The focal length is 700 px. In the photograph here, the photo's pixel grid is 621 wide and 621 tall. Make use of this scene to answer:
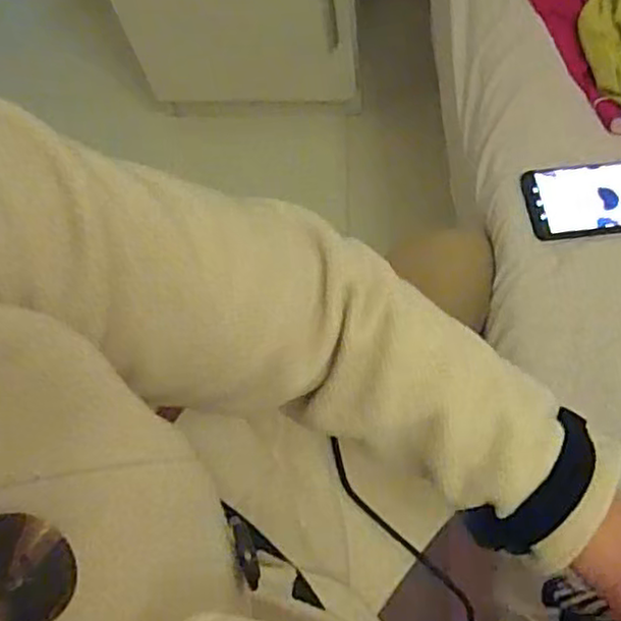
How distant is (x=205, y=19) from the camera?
1128mm

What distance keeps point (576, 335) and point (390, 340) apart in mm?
351

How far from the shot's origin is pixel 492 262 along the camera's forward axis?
65.8 centimetres

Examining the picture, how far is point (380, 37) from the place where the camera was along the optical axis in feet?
4.055

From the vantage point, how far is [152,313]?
0.255 meters

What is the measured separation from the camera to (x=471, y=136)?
0.732 metres

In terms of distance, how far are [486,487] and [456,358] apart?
0.069 meters

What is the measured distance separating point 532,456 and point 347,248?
0.139m

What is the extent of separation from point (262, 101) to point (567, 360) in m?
0.879

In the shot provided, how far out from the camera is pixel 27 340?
0.205 meters

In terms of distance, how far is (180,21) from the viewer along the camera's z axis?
44.72 inches

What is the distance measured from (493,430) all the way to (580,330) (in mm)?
320

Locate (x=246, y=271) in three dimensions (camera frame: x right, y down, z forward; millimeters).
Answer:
(-24, -17, 296)

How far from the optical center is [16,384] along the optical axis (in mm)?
199

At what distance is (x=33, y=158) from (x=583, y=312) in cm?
51.9

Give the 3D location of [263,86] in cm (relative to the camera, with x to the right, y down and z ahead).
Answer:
(-7.6, -40.5, 126.6)

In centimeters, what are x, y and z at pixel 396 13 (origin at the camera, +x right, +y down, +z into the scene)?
(15.6, -51.8, 119.5)

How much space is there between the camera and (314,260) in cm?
32.2
